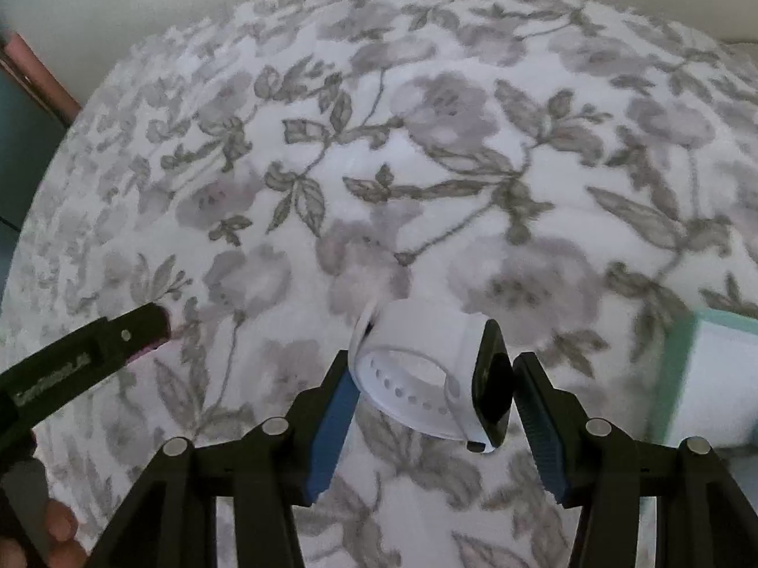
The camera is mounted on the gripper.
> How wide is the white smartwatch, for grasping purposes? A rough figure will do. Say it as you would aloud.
fifty millimetres
